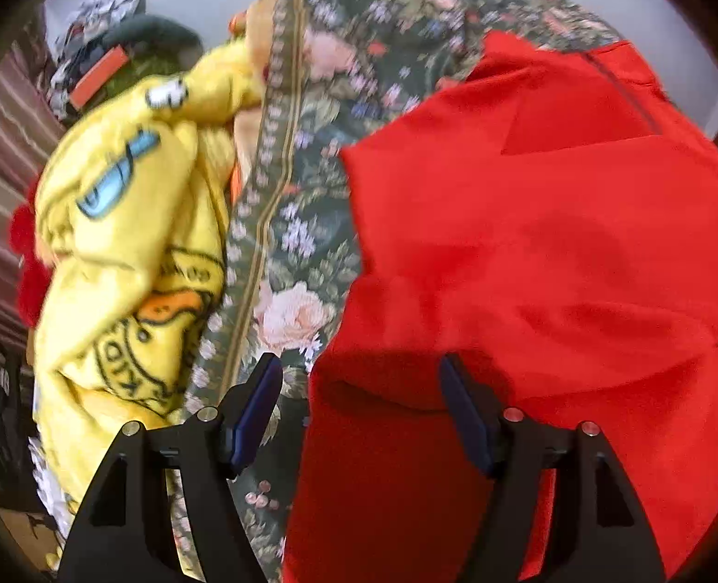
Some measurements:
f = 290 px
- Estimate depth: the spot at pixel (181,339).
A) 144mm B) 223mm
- A
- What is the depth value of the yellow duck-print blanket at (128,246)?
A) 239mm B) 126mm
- B
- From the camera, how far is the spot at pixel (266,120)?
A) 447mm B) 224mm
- B
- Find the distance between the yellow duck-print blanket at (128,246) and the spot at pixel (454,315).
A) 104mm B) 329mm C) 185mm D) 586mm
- C
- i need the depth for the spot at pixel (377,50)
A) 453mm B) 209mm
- B
